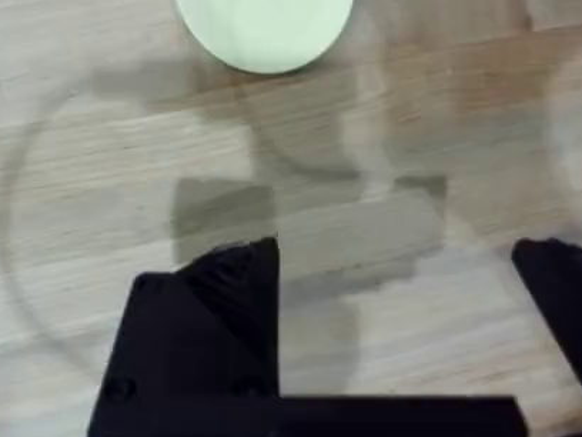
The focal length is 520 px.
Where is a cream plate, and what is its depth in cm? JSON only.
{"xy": [266, 7], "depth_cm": 33.2}
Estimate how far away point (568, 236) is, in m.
0.39
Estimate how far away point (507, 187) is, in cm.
38.0
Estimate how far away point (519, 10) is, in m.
0.36
